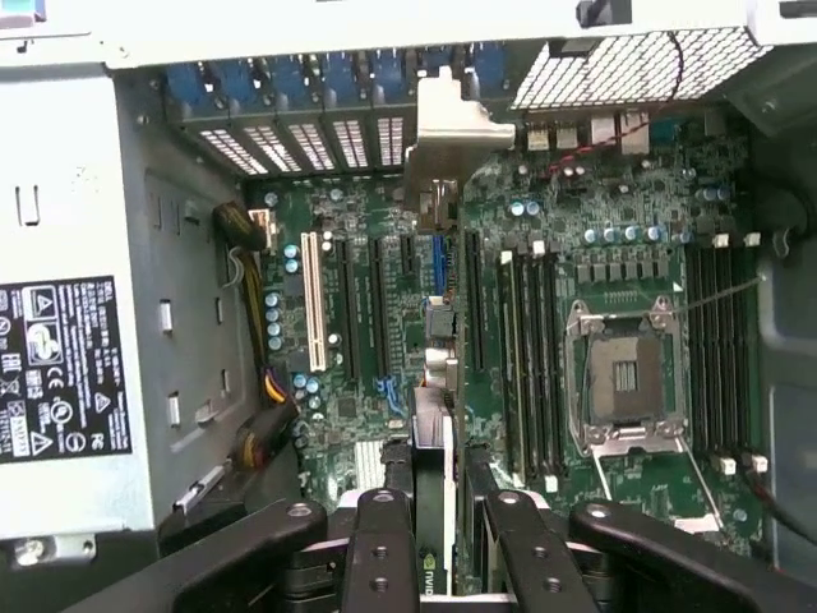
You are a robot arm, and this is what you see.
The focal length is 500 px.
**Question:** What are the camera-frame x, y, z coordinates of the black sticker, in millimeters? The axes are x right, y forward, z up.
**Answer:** [-123, 178, -35]

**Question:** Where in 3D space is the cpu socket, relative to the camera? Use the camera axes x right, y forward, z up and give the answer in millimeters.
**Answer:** [140, 327, -29]

